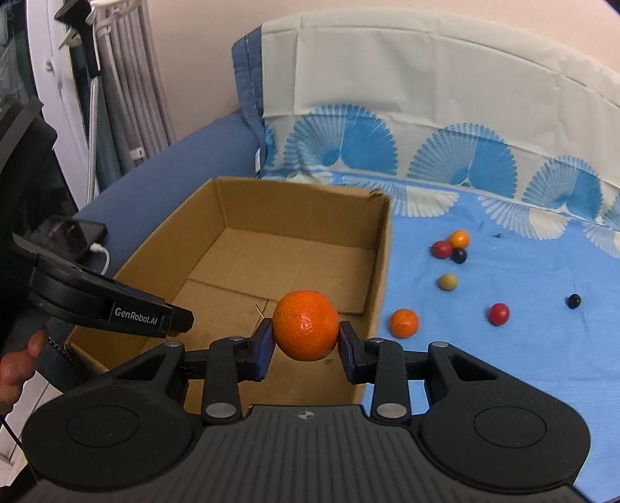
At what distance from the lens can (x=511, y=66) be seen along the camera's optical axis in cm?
41.6

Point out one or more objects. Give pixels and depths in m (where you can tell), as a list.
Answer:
- blue patterned sheet (504, 368)
- large orange mandarin (305, 325): 0.128 m

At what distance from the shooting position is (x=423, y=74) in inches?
19.68

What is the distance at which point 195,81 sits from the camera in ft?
2.68

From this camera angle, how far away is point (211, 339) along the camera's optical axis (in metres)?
0.35

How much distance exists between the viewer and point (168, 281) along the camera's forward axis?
0.38 m

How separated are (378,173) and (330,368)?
0.49 metres

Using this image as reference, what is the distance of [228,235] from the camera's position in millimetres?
498

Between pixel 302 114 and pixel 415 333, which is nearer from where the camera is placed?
pixel 415 333

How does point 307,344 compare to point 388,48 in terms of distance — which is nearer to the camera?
point 307,344

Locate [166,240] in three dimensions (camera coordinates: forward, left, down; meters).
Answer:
(0.368, 0.194, -0.026)

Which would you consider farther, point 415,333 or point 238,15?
point 238,15

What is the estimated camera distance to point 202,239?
450 mm

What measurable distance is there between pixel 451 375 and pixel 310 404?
0.24 metres

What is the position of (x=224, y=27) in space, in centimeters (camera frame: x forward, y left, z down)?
(66.4, 25.8, -72.6)

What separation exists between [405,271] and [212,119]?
2.780 ft

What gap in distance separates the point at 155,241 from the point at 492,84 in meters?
0.72

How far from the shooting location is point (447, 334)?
35.5 cm
